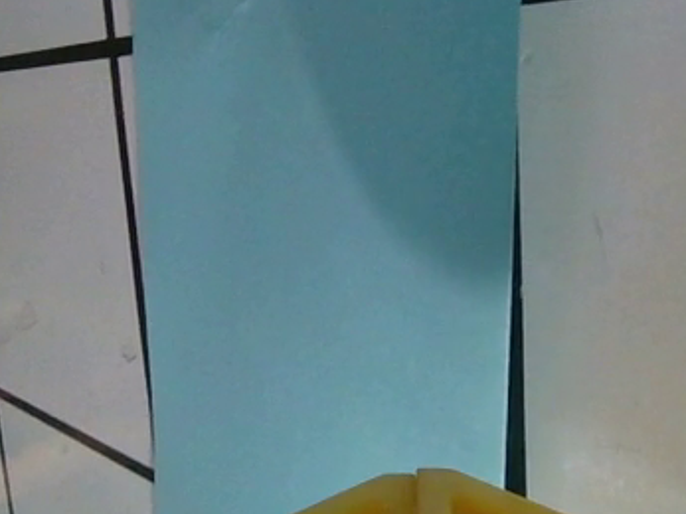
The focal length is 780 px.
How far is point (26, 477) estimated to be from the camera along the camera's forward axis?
0.25 meters

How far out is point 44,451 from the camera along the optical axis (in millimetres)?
239

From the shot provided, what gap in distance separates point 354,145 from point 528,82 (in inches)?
1.31

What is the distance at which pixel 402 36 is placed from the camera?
11.2cm

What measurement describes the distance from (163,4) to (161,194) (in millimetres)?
39

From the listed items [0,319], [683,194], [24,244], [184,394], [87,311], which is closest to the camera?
[683,194]

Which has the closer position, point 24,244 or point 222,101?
point 222,101

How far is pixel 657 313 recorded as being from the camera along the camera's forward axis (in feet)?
0.30

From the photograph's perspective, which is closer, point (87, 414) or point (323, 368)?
point (323, 368)

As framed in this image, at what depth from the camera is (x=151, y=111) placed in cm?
16.2

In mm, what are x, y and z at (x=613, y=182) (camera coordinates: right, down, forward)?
(33, -9, 93)

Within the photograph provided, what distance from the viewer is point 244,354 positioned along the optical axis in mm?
155

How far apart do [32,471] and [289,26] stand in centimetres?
18.1

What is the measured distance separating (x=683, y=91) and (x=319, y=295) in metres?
0.07

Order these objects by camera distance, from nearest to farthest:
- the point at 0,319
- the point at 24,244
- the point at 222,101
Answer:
the point at 222,101
the point at 24,244
the point at 0,319

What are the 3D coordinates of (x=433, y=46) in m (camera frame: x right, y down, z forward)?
(0.013, -0.030, 0.108)

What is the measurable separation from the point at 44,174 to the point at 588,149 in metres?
0.15

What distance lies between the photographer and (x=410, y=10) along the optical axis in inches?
4.32

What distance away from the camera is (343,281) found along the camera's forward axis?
0.13 meters

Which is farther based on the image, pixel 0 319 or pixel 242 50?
pixel 0 319

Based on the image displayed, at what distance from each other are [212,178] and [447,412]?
0.213 ft

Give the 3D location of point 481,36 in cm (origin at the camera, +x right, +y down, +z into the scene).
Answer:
(1.8, -2.9, 10.2)

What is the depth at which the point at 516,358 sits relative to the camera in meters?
0.11
